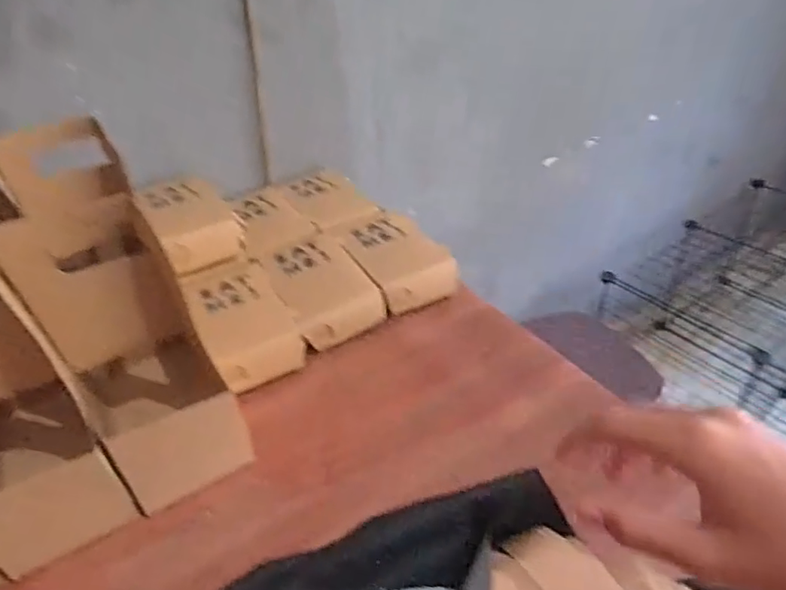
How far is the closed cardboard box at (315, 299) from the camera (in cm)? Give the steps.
Opposite edges: (295, 242), (355, 336)
Physical span ~ 12.4 cm
Span in the image = sqrt((355 - 295)**2 + (336 - 242)**2) = 112 px
Focal length ~ 540 px
Distance = focal length * physical span / span in the image = 540 * 12.4 / 112 = 59.8 cm
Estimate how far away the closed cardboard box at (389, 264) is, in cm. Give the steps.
Opposite edges: (368, 218), (434, 303)
Physical span ~ 12.6 cm
Span in the image = sqrt((434 - 368)**2 + (303 - 218)**2) = 108 px
Distance = focal length * physical span / span in the image = 540 * 12.6 / 108 = 63.0 cm
